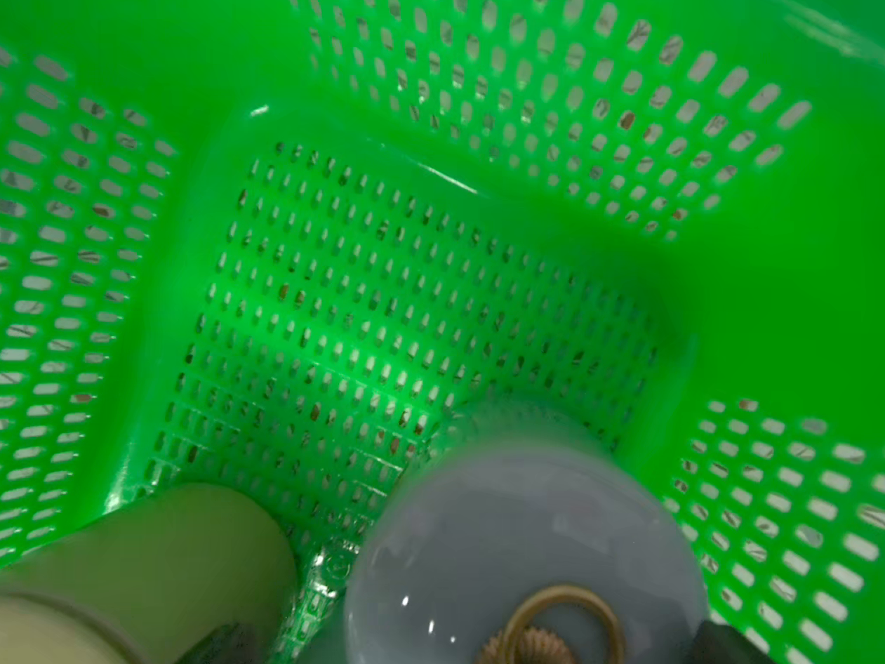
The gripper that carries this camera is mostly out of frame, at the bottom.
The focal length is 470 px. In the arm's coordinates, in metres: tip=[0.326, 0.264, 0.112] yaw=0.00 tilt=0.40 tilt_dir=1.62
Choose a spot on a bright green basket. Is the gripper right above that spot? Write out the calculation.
Bright green basket: pixel (210, 221)
Spot straight below the gripper: (476, 655)
Gap right in the picture ≈ -0.105 m
Gap up in the picture ≈ 0.103 m
Picture right, in the arm's axes = (cos(yaw), sin(yaw)) = (cos(0.00), sin(0.00)) = (1.000, 0.000)
Picture up, in the arm's axes = (-sin(yaw), cos(yaw)) = (0.000, 1.000)
Move = gap right × picture right + gap up × picture up = -0.105 × (1.000, 0.000) + 0.103 × (0.000, 1.000) = (-0.105, 0.103) m
New position = tip + move = (0.326, 0.264) + (-0.105, 0.103) = (0.221, 0.367) m
Length of the move = √((-0.105)² + 0.103²) = 0.147 m
Lined up (within 0.02 m)? 0.147 ≥ 0.02, so no
